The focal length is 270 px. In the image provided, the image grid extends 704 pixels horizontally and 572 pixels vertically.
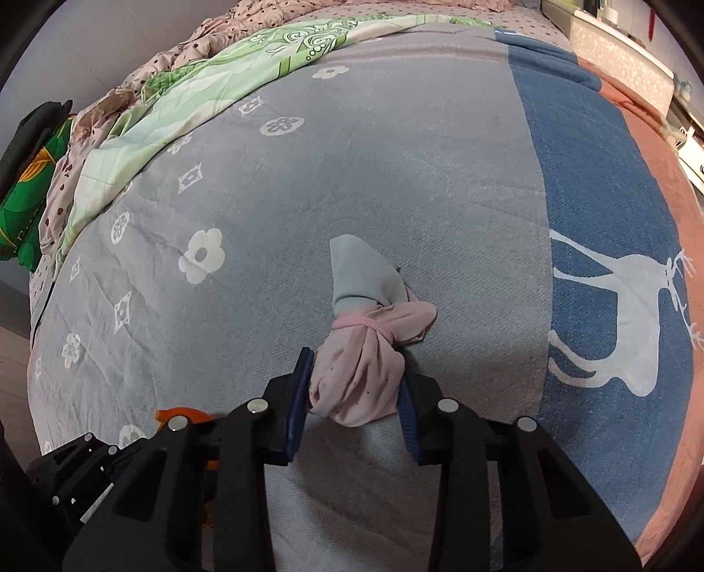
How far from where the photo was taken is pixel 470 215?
140 mm

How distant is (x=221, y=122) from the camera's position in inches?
10.75

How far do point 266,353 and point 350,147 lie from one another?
0.156m

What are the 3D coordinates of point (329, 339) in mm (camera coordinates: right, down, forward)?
(-10, 23, 112)

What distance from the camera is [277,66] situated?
0.295 metres

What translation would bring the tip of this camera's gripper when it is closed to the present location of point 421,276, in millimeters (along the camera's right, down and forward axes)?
(34, -41, 6)

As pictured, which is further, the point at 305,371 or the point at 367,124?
the point at 367,124

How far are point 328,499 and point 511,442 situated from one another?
0.290ft

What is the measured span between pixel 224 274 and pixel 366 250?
3.88 inches

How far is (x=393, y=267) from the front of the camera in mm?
140

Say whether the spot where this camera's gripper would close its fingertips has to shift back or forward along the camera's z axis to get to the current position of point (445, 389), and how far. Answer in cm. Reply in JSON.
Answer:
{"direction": "back", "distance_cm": 1.9}

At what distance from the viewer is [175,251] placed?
0.610 ft

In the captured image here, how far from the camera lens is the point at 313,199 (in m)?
0.172

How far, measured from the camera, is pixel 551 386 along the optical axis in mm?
93

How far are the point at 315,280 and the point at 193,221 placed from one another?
13.3 cm

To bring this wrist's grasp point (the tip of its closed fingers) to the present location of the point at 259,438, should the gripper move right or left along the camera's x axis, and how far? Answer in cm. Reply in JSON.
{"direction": "left", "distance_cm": 2.8}

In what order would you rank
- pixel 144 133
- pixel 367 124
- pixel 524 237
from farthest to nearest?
1. pixel 144 133
2. pixel 367 124
3. pixel 524 237

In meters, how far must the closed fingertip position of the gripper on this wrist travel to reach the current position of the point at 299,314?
0.039

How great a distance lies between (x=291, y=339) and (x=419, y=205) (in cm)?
10.5

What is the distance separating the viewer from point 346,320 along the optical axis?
114 mm

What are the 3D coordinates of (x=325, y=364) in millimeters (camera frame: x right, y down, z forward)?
(-11, 30, 101)

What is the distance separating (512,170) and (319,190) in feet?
0.431

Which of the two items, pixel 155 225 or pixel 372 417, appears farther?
pixel 155 225

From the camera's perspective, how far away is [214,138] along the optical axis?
0.254 m

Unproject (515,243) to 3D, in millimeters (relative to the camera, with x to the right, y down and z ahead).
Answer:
(87, -23, 126)

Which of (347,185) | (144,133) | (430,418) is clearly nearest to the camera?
(430,418)

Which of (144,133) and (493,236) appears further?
(144,133)
